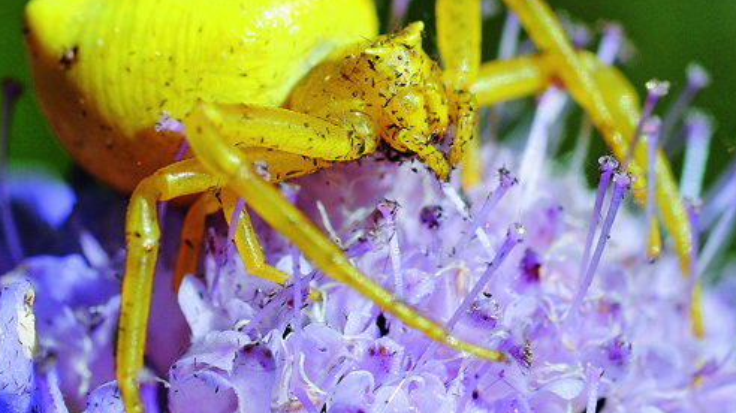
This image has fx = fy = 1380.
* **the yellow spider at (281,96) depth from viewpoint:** 27mm
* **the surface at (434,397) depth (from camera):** 25mm
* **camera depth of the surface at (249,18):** 27mm
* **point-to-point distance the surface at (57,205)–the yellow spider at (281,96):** 6mm
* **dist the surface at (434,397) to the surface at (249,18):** 8mm
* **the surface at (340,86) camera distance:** 27mm
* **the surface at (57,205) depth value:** 30mm
